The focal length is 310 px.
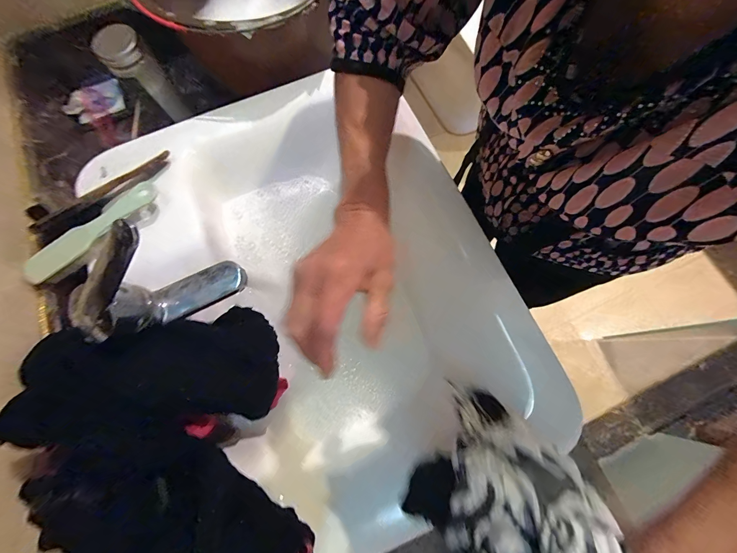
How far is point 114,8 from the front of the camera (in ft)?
1.404

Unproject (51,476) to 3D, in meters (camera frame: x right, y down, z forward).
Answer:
(-0.217, 0.138, 0.214)

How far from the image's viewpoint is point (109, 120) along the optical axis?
0.483m

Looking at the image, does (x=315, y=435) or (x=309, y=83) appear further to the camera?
(x=309, y=83)

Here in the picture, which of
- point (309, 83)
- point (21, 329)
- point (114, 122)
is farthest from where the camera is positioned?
point (114, 122)

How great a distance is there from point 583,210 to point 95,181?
497 mm

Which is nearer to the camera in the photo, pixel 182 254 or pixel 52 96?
pixel 182 254

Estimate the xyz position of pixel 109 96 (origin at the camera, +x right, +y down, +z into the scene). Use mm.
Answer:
(-410, -285, 495)

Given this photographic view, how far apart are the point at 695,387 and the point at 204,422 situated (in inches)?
49.03

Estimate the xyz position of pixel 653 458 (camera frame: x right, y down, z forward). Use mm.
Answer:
(737, 472, 809)

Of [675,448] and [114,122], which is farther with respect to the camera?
[675,448]

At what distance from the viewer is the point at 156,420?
0.841 ft

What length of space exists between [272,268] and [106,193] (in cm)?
19.9

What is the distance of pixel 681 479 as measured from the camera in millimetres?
760

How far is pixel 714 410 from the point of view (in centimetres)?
83.9

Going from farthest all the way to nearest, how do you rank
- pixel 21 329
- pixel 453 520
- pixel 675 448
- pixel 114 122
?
pixel 675 448, pixel 114 122, pixel 21 329, pixel 453 520

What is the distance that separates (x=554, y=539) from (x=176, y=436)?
272 millimetres

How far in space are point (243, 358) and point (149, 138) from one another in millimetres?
303

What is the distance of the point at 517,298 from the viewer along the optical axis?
340 mm

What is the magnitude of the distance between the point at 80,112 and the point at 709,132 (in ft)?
2.269

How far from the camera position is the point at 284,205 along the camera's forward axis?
0.453m

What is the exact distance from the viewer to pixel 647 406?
0.895 m

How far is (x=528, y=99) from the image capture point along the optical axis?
0.710 ft
